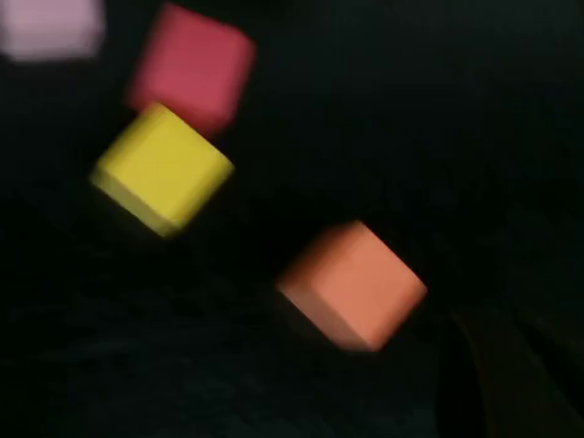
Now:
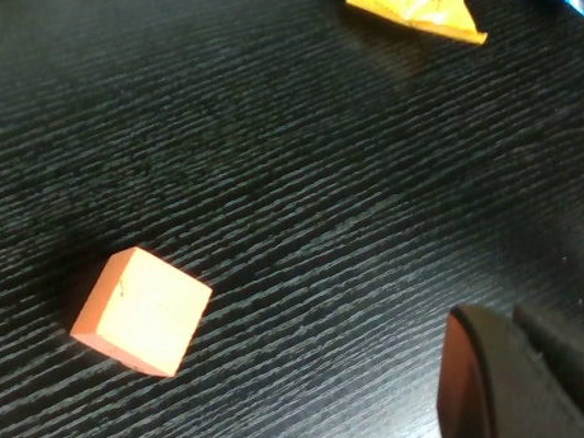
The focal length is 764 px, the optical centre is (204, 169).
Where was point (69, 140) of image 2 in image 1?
[318, 126]
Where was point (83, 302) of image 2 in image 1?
[298, 270]
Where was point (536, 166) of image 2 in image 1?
out of view
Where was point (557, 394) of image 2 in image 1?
on the gripper
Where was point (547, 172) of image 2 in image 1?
out of view
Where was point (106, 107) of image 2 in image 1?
[355, 106]
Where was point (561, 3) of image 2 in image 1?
out of view
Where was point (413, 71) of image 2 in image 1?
out of view
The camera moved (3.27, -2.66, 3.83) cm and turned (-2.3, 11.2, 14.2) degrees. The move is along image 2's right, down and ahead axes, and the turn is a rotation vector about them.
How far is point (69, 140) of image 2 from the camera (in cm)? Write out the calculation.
Same point in image 1: (318, 126)
Lens distortion: small
With the camera's turn undone = (318, 126) rotated by (2.3, -11.2, -14.2) degrees = (152, 88)
Parallax in x = 152 − 69 = 83 px
Pixels from centre = 152 − 204 = -52 px
Depth = (focal length × move right − pixels from centre × move ahead) / parallax = (764 × 3.27 − (-52) × 3.83) / 83 = (2498.28 − (-199.16)) / 83 = 2697.44 / 83 = 32.5 cm
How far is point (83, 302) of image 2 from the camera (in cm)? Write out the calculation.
Same point in image 1: (298, 270)
Lens distortion: small
With the camera's turn undone = (298, 270) rotated by (2.3, -11.2, -14.2) degrees = (167, 231)
Parallax in x = 167 − 83 = 84 px
Pixels from centre = 167 − 204 = -37 px
Depth = (focal length × move right − pixels from centre × move ahead) / parallax = (764 × 3.27 − (-37) × 3.83) / 84 = (2498.28 − (-141.71)) / 84 = 2639.99 / 84 = 31.4 cm
